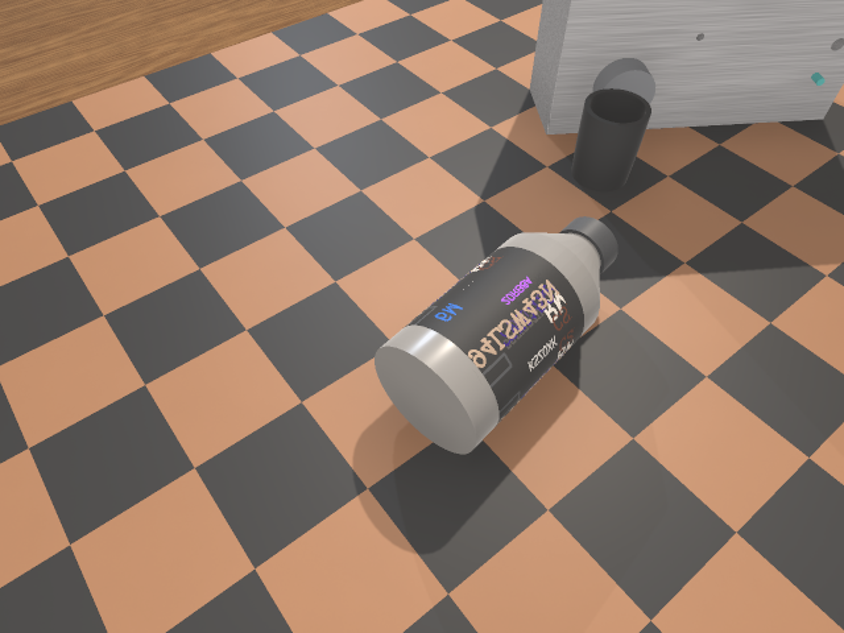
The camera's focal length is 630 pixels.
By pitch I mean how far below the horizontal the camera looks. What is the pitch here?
roughly 51 deg
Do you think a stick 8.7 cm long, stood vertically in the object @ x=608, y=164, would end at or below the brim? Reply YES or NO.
NO
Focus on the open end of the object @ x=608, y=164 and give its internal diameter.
roughly 3.3 cm
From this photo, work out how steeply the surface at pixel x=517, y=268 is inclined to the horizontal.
roughly 7 deg
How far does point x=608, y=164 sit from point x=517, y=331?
roughly 17.1 cm
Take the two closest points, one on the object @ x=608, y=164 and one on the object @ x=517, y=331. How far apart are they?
roughly 7.1 cm
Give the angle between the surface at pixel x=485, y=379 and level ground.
roughly 44 deg
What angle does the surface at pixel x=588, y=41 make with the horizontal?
roughly 90 deg
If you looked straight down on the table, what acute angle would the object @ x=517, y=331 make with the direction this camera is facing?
roughly 42 deg
